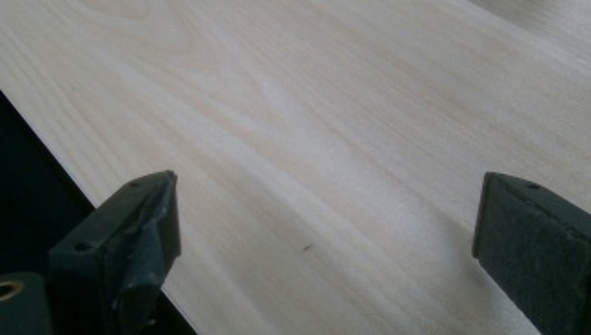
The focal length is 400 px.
Judging from the image, how far is the spot at (x=60, y=306) from the spot at (x=174, y=67)? (Unit: mm)
=> 106
Compare the spot at (x=267, y=167) with the spot at (x=164, y=57): which one is closer to the camera?
=> spot at (x=267, y=167)
Ranking the spot at (x=452, y=254) and the spot at (x=60, y=306) by distance from the camera, which comes out farther?
=> spot at (x=452, y=254)
